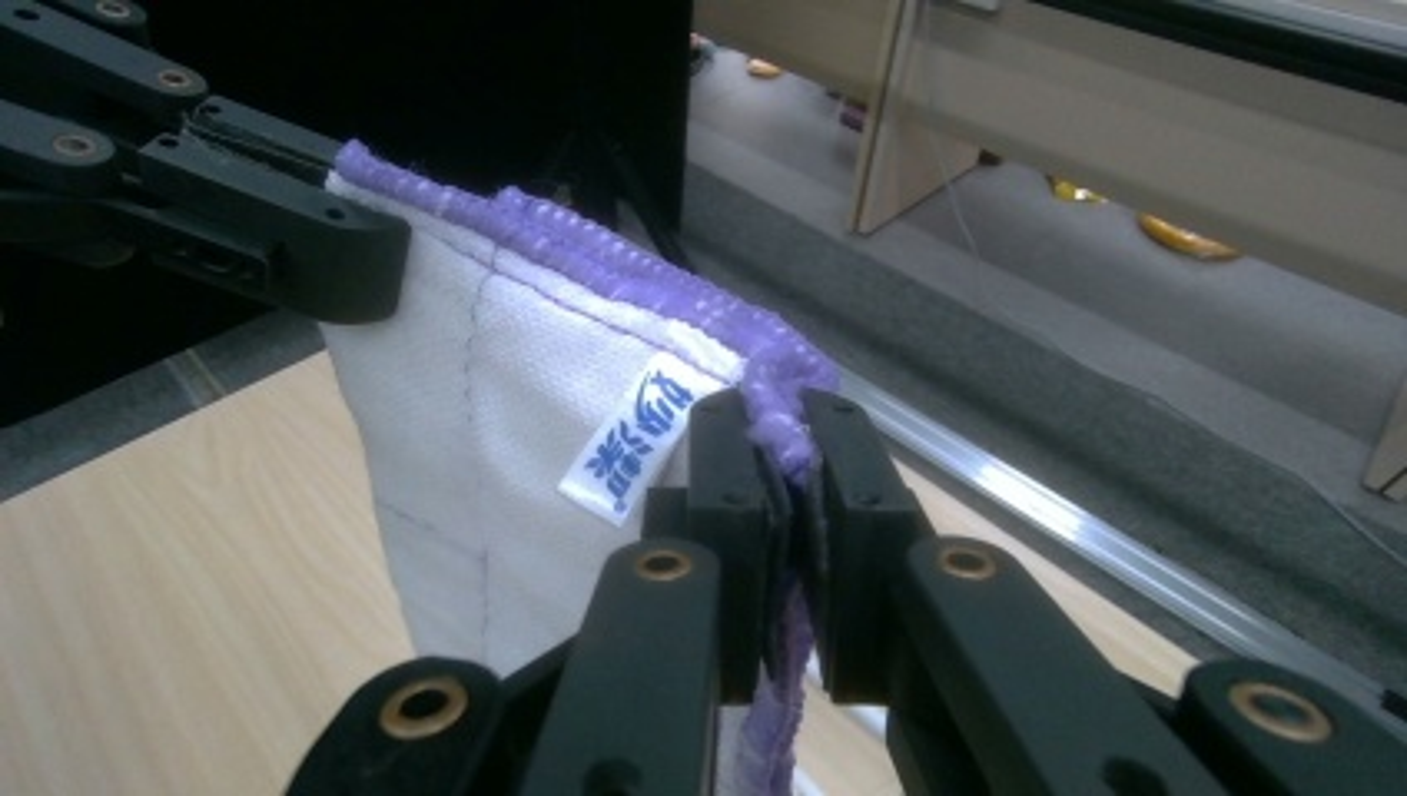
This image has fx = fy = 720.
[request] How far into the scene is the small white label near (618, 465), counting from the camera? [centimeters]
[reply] 10.3
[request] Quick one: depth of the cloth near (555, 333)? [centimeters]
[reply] 11.4
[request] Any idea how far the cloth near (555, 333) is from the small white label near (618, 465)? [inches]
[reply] 1.0
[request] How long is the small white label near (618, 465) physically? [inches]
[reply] 1.0
